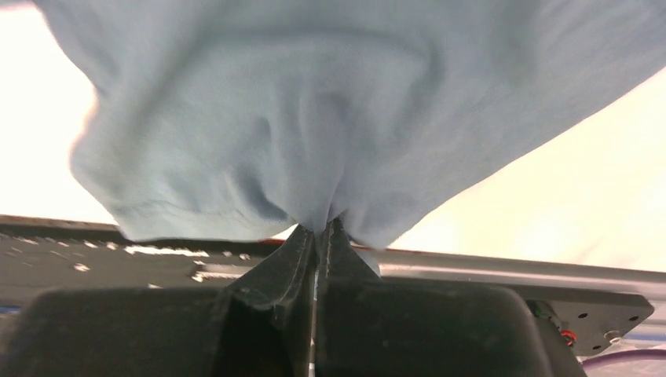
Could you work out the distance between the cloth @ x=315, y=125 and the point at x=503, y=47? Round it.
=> ~8 cm
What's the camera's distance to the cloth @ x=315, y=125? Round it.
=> Roughly 14 cm.
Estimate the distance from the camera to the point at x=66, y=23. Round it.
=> It's about 11 cm away.
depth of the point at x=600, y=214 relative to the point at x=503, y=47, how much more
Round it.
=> Looks like 6 cm.
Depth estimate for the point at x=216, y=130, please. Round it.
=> 14 cm or so.
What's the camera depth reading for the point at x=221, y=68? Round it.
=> It's roughly 12 cm from the lens.
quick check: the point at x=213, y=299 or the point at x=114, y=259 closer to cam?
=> That's the point at x=213, y=299.
